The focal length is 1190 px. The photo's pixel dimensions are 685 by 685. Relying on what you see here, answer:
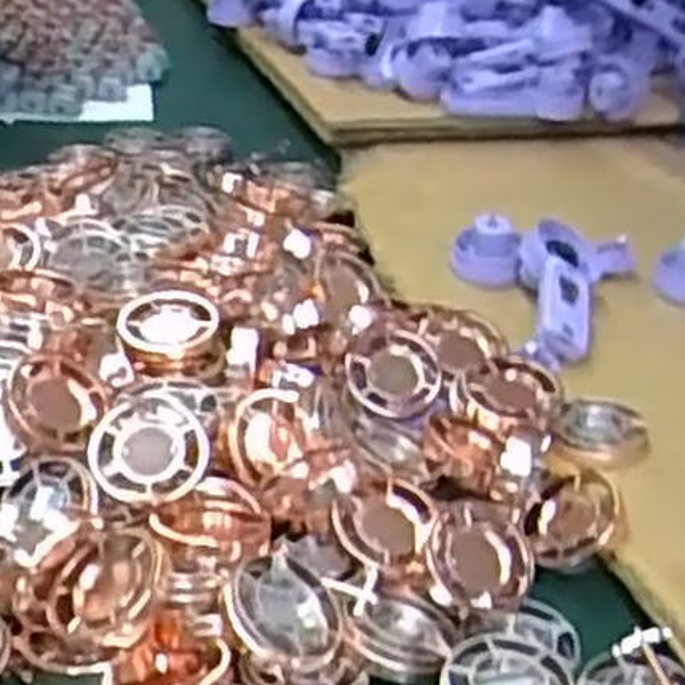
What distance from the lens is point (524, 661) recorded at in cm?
36.2

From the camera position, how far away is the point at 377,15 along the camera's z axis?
2.696 ft

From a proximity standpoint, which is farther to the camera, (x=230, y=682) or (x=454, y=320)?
(x=454, y=320)

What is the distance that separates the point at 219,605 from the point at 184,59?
638mm

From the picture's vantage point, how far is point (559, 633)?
1.264 ft

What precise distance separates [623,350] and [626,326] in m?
0.026

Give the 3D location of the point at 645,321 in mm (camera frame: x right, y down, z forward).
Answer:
(148, -10, 581)

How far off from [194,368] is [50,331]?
0.060 metres

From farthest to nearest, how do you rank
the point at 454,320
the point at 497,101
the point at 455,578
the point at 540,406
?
1. the point at 497,101
2. the point at 454,320
3. the point at 540,406
4. the point at 455,578

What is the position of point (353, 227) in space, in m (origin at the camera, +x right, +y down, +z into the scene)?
(0.006, -0.062, 0.648)

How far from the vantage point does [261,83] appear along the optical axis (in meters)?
0.865

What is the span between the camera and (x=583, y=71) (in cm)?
77.5

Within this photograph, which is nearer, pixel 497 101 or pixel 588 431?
pixel 588 431

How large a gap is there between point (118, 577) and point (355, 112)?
1.540 ft

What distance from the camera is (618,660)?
377 millimetres

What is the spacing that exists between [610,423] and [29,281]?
0.256m

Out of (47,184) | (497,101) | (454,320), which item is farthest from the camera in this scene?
(497,101)

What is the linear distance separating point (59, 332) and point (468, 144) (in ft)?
1.232

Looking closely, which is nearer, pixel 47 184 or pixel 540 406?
pixel 540 406

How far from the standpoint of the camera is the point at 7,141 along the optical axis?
0.817m

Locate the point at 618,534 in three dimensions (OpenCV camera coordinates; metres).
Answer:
(0.096, 0.067, 0.414)

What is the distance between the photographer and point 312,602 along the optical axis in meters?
0.372

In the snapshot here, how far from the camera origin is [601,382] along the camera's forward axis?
519mm
